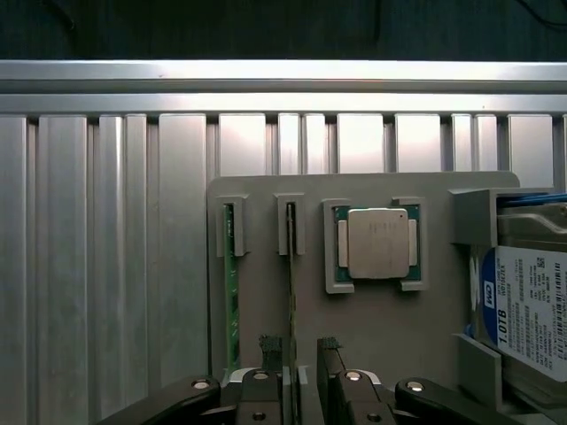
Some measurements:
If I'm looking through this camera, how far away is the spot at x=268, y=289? 22.4 centimetres.
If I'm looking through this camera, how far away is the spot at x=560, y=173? 24.2 centimetres.
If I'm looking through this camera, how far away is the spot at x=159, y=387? 22.9 centimetres.
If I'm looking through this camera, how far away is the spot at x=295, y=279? 22.4 centimetres.
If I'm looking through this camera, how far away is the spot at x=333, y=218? 21.7 centimetres.
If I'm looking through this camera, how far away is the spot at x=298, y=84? 23.7 centimetres.
